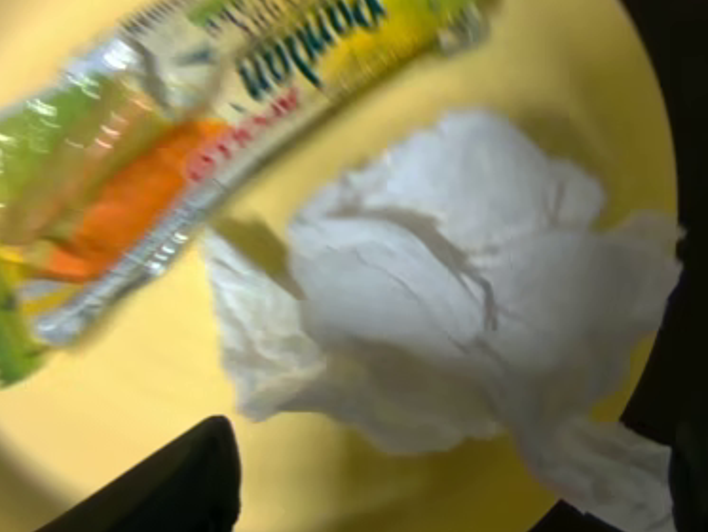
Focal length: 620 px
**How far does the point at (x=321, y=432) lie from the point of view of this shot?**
about 14.0 centimeters

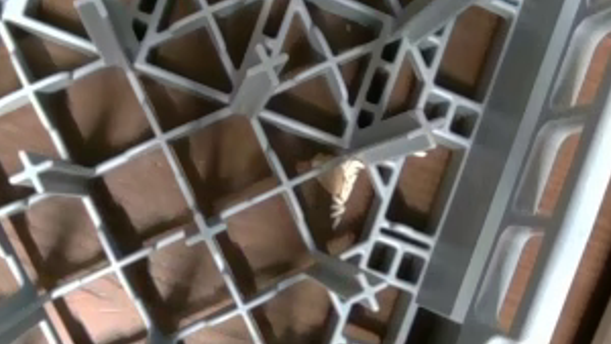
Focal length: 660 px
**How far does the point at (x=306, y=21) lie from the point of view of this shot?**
about 28.7 centimeters

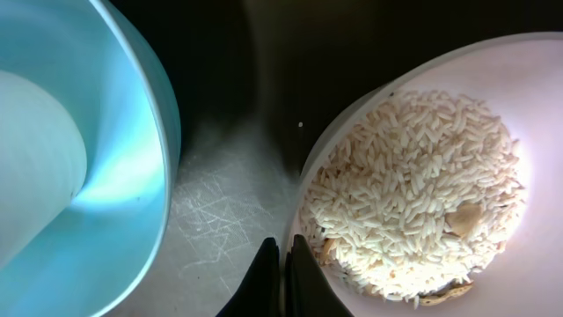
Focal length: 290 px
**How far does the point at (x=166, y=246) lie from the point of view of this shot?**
about 13.5 centimeters

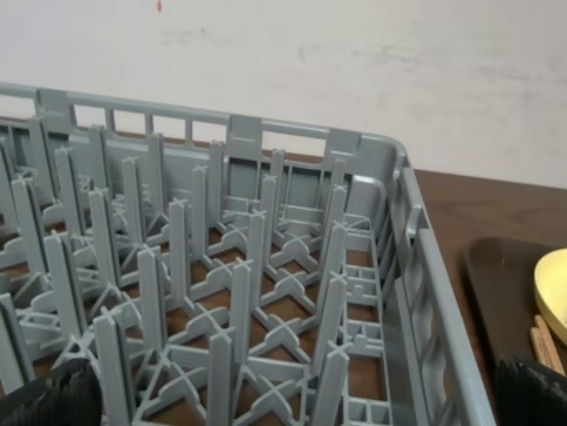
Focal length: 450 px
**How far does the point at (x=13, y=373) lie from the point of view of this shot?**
about 22.6 centimeters

